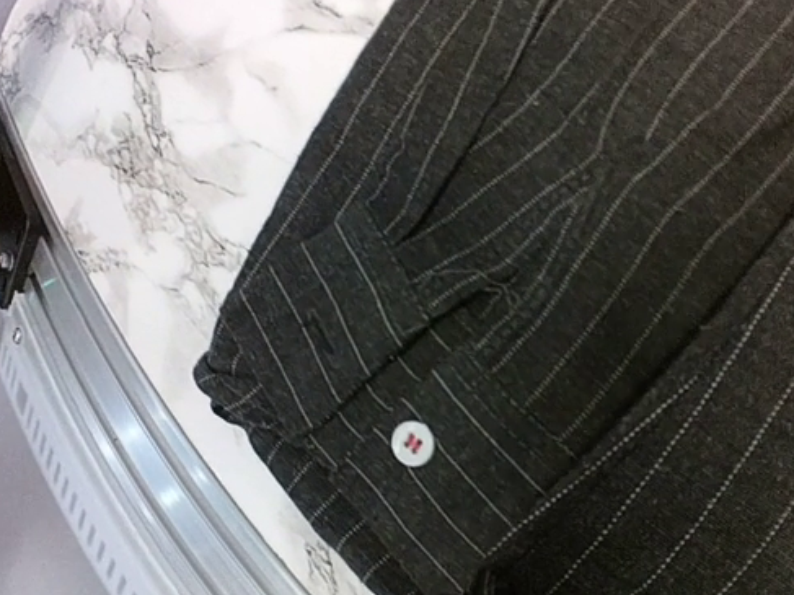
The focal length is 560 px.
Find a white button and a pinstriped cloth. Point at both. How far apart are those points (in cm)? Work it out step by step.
White button: at (411, 439), depth ≈ 13.9 cm
Pinstriped cloth: at (630, 219), depth ≈ 12.3 cm
Difference in the image plane ≈ 7.3 cm
Depth difference = 13.9 − 12.3 = 1.6 cm
Total distance = √(difference in the image plane² + depth difference²) = √(7.3² + 1.6²) = 7.5 cm
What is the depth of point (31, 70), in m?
0.284
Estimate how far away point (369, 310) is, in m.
0.145
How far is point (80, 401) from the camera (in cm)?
23.9
